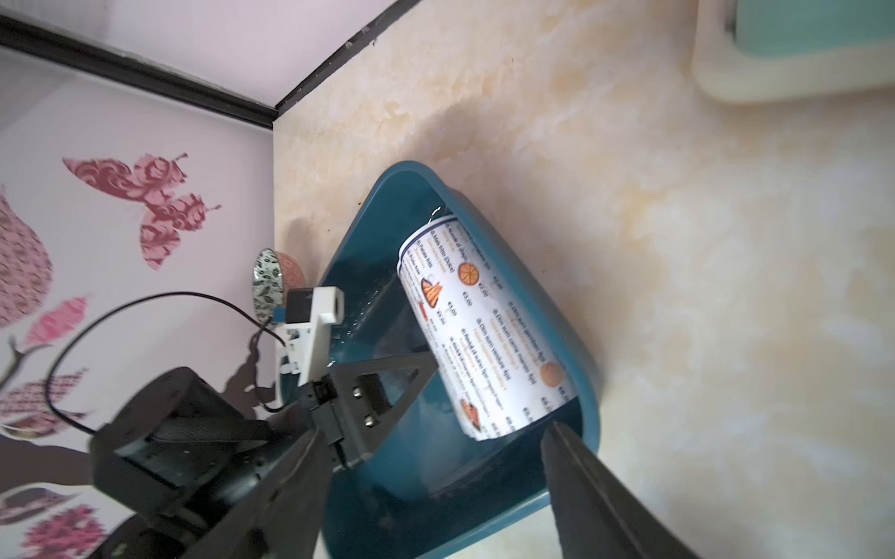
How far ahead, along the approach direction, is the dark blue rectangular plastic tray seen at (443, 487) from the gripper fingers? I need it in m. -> approximately 0.125 m
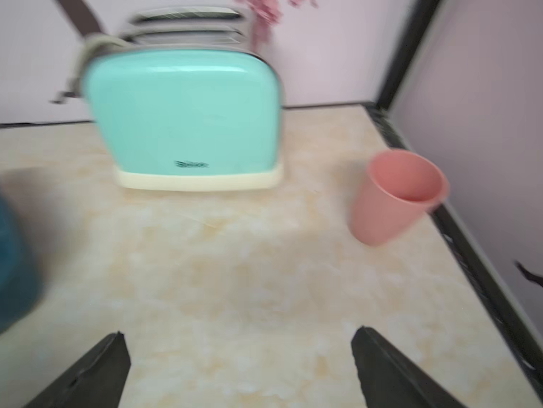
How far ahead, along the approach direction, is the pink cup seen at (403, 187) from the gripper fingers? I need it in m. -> approximately 0.221 m
